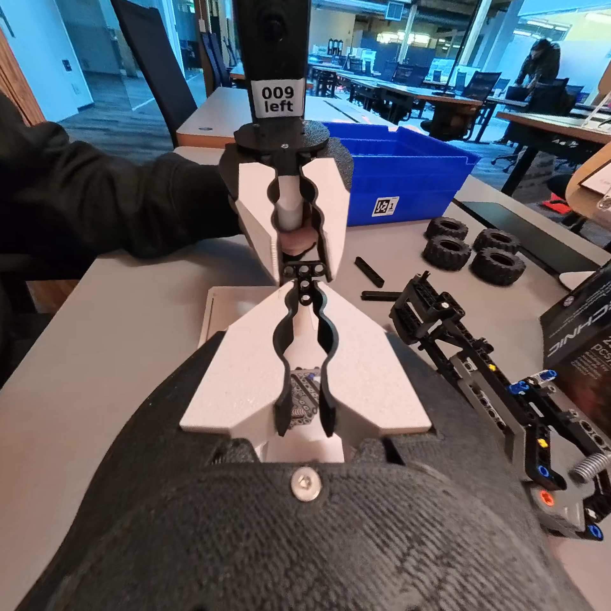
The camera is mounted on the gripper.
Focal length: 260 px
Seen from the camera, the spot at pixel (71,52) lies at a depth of 353.2 cm.
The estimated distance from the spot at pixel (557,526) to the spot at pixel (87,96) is 609.0 cm.
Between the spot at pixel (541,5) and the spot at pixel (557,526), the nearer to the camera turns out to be the spot at pixel (557,526).
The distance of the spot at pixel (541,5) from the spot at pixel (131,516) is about 799.5 cm.
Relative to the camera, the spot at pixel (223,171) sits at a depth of 17.5 cm.
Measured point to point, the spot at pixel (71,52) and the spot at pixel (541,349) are 592.8 cm apart.
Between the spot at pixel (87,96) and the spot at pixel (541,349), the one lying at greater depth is the spot at pixel (87,96).
